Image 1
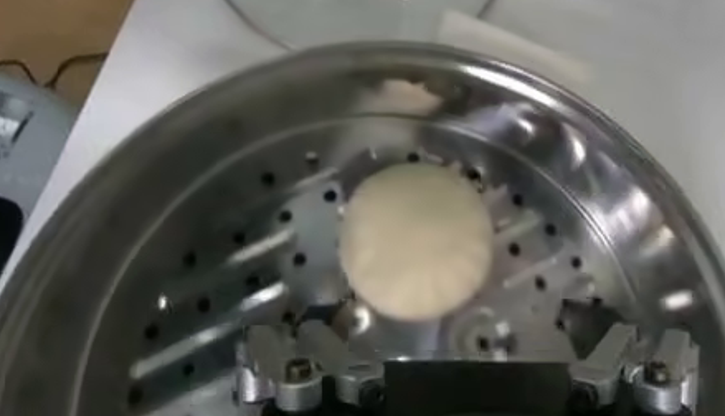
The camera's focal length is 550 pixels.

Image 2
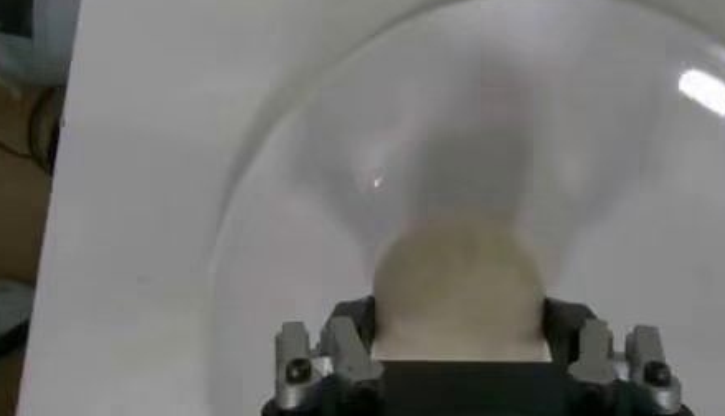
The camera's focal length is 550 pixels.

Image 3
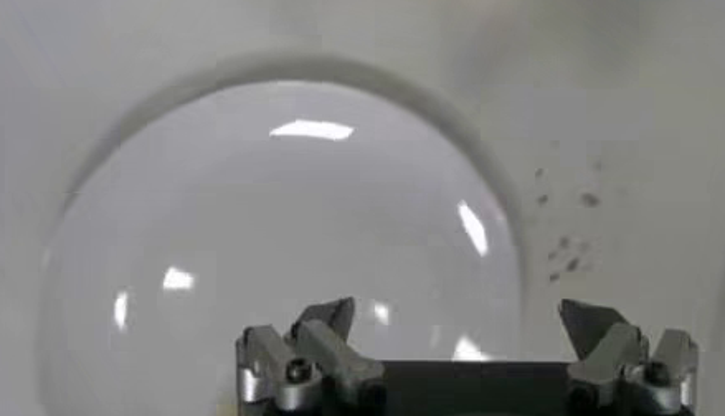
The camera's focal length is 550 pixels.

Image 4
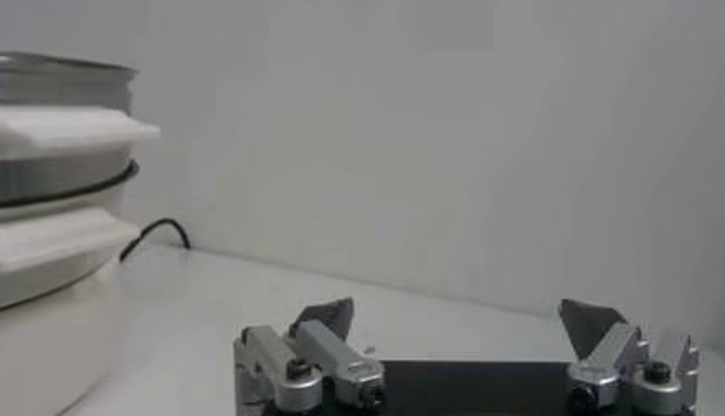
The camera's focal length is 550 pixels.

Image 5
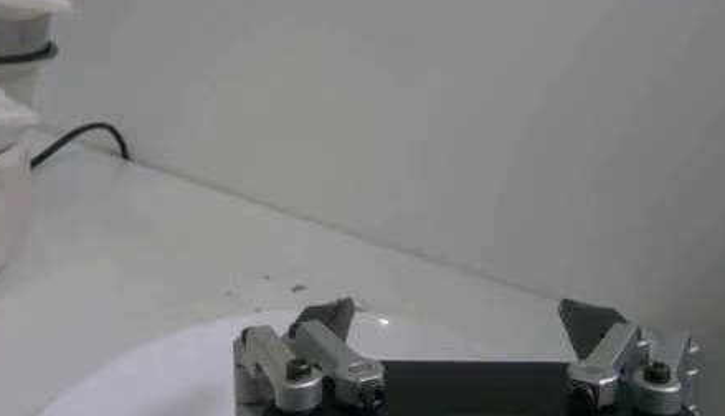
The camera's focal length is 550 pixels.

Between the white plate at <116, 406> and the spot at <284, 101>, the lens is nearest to the white plate at <116, 406>.
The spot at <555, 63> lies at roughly 511 millimetres from the camera.
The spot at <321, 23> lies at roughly 573 millimetres from the camera.
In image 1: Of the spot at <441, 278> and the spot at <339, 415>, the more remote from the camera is the spot at <441, 278>.
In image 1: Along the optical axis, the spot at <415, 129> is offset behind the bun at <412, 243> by 48 millimetres.
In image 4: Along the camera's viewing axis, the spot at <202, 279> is 623 millimetres out.
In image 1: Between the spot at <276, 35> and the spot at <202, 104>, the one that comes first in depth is the spot at <202, 104>.
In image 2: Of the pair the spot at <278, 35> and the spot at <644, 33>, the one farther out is the spot at <278, 35>.
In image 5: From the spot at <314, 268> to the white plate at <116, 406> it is 252 millimetres.
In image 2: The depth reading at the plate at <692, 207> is 258 millimetres.
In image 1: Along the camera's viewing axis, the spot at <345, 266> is 259 millimetres out.
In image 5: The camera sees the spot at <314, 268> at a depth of 511 millimetres.
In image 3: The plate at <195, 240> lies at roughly 384 millimetres from the camera.
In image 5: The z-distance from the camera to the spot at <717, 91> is 475 millimetres.
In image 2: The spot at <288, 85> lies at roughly 274 millimetres from the camera.
